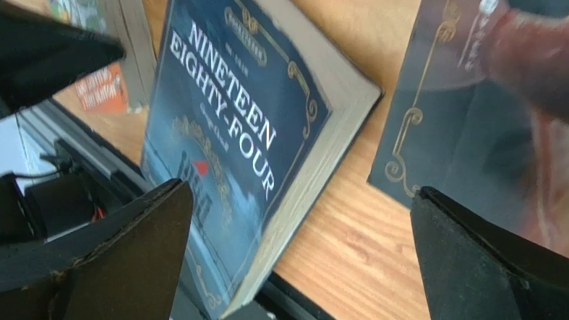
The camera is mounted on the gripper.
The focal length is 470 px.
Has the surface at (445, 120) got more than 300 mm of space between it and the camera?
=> nope
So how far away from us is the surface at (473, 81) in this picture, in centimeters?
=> ~15.3 cm
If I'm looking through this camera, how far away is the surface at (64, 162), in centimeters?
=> ~58.2 cm
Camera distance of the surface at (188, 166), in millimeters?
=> ~316 mm
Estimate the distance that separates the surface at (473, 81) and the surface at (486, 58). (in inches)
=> ~0.3 in
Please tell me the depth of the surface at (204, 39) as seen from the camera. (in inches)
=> ~10.1 in
